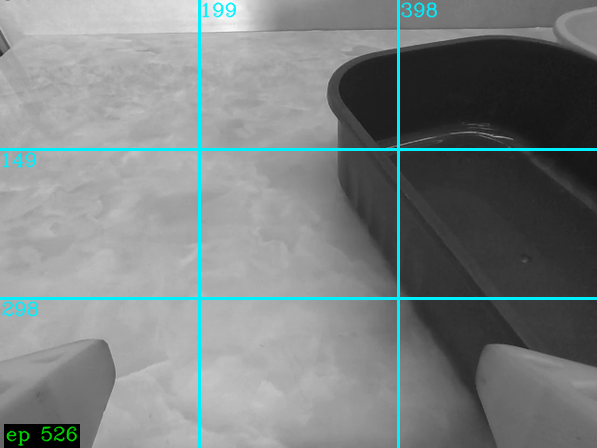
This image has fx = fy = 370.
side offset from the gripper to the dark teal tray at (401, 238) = 4.6 cm to the right
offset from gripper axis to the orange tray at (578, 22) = 19.9 cm to the right / 8.9 cm up
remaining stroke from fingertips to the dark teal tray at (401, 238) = 7.3 cm
